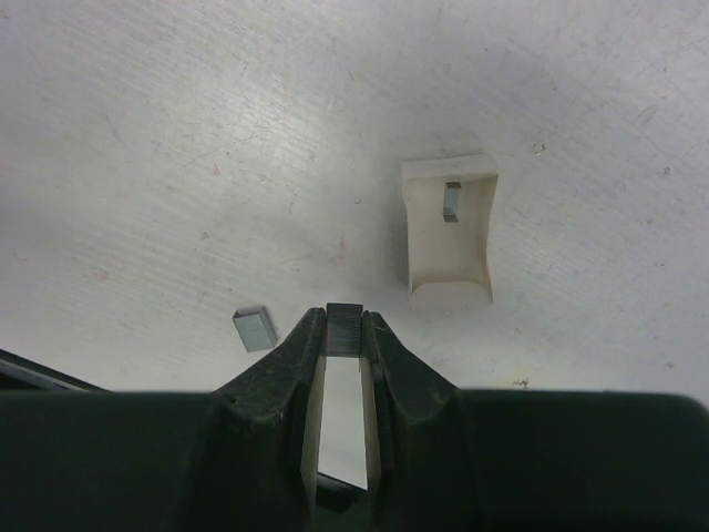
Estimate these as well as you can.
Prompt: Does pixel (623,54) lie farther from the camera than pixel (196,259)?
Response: No

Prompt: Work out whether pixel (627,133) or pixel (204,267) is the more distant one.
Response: Pixel (204,267)

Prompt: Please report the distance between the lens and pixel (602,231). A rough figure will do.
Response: 15 cm

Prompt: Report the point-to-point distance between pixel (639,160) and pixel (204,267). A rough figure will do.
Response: 16 cm

